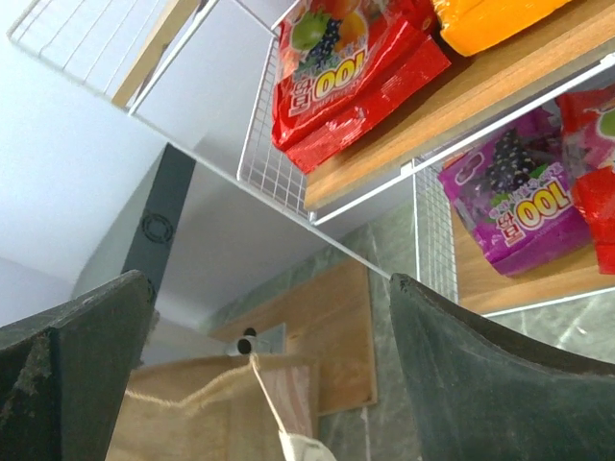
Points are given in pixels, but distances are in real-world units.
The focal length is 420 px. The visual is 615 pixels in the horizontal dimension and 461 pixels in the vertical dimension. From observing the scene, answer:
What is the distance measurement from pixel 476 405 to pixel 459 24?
0.730 ft

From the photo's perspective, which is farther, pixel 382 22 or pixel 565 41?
pixel 382 22

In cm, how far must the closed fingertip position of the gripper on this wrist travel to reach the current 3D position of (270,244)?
59.5

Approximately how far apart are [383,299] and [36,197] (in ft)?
1.865

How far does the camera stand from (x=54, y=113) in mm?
516

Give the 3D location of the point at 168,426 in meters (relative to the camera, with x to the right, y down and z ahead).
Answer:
(-0.120, 0.170, 0.352)

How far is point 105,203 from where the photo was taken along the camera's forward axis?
2.139 feet

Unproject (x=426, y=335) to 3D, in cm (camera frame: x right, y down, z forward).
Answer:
(3.1, 2.8, 11.1)

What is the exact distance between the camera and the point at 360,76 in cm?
27.1

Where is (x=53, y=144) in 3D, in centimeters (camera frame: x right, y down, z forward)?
(-35.6, -12.0, 55.9)

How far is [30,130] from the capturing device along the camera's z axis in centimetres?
53.9

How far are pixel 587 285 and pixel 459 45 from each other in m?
0.275

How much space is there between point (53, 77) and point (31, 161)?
17.3 cm

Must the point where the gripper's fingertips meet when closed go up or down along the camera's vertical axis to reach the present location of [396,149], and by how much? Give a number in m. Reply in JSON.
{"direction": "up", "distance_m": 0.075}

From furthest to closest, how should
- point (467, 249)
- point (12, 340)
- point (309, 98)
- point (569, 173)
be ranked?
point (467, 249) > point (569, 173) > point (309, 98) > point (12, 340)

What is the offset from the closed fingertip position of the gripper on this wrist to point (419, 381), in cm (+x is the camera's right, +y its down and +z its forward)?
(4.5, 2.3, -3.3)

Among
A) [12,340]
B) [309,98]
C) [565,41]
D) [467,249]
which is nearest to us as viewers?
[12,340]

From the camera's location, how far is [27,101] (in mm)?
504

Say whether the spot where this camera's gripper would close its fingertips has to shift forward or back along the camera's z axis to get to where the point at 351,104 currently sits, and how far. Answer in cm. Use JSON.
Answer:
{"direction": "forward", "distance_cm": 13.6}

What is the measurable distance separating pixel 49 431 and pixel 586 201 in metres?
0.378

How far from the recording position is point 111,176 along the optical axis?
603mm

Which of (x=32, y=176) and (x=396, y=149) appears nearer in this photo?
(x=396, y=149)

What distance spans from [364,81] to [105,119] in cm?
39.5

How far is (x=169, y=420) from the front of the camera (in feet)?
1.158

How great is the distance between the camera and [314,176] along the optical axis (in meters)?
0.365

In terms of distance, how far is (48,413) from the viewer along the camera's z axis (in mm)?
83
